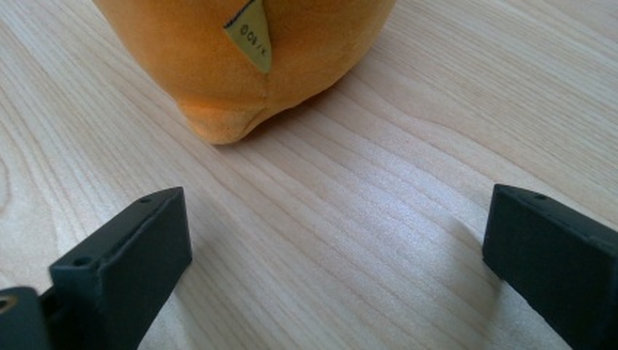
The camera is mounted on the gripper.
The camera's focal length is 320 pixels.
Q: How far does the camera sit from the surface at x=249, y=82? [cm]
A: 8.4 centimetres
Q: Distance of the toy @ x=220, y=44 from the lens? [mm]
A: 73 millimetres
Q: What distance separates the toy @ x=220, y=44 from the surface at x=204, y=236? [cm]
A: 5.7 centimetres
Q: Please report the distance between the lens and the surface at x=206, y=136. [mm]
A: 104 millimetres
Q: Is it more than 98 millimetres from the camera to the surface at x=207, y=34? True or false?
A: false
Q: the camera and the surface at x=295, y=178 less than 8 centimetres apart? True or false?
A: false
